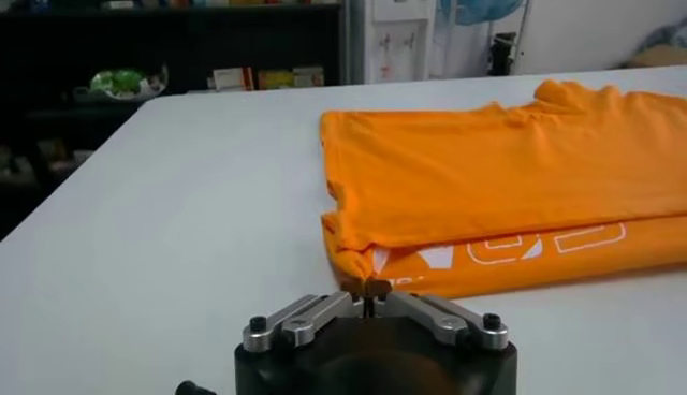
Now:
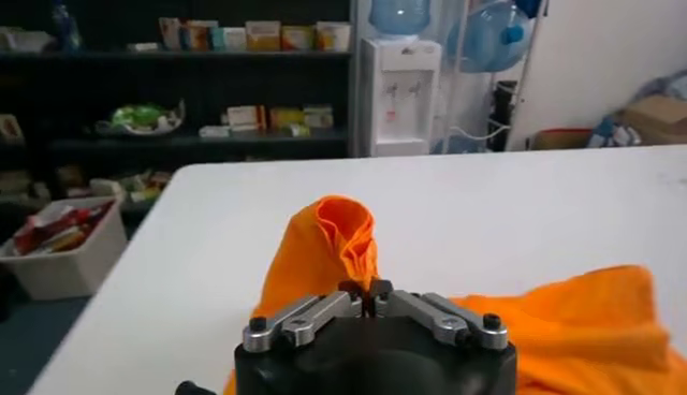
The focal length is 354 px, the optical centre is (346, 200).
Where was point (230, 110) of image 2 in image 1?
[216, 72]
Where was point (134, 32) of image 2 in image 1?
out of view
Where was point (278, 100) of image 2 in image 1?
[267, 63]
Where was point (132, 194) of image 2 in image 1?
hidden
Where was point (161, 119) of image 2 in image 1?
[143, 83]
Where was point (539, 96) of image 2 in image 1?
[539, 50]
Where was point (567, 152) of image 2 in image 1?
[575, 76]
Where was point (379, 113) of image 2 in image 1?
[372, 68]
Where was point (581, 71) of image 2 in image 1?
[583, 21]
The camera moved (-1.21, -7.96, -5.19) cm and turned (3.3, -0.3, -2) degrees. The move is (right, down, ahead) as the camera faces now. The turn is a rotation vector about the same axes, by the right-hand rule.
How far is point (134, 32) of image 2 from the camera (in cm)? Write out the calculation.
Same point in image 1: out of view, so can't triangulate
Estimated depth ≈ 162.0 cm
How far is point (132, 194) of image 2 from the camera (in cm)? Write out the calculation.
Same point in image 1: hidden, so can't triangulate
Estimated depth ≈ 182.1 cm
